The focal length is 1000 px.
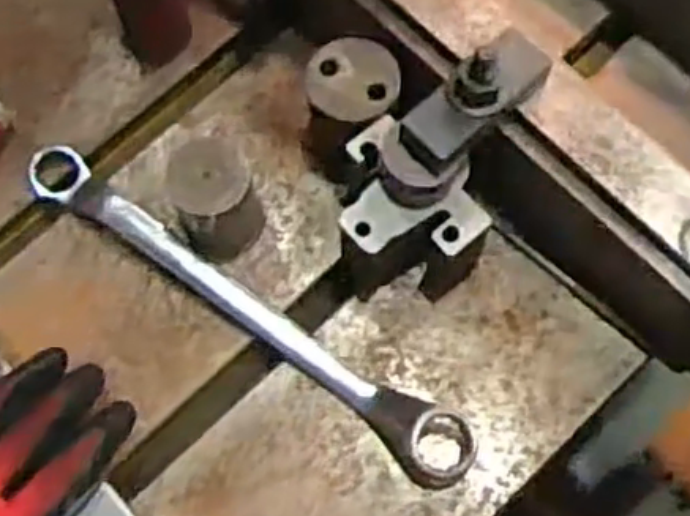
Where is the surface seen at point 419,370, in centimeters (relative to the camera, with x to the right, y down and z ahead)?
(4.0, 6.1, 54.0)

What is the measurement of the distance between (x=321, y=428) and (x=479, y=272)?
4.87 inches

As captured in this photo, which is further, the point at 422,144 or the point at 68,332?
the point at 68,332

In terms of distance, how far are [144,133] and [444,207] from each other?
0.192m

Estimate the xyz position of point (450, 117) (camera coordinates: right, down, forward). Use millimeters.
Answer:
(51, -68, 484)

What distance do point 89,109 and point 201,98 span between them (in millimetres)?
66

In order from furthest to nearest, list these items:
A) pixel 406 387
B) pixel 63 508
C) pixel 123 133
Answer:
pixel 123 133
pixel 406 387
pixel 63 508

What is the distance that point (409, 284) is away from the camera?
21.88 inches

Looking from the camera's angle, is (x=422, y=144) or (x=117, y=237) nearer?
(x=422, y=144)

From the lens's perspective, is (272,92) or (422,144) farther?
(272,92)

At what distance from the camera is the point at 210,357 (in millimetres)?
547

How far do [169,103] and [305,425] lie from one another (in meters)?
0.210

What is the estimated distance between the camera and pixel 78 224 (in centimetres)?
56.7

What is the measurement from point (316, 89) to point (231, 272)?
0.381 ft

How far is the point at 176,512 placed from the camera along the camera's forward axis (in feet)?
1.702

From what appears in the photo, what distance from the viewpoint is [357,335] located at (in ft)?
1.789

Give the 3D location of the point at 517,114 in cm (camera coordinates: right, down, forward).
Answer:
(8.7, -7.2, 50.3)

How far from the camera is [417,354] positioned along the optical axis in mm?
543

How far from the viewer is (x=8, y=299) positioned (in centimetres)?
55.5

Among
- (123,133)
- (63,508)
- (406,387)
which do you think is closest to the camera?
(63,508)

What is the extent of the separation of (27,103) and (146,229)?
138mm

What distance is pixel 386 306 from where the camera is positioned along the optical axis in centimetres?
55.1

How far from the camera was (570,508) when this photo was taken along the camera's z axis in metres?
1.238
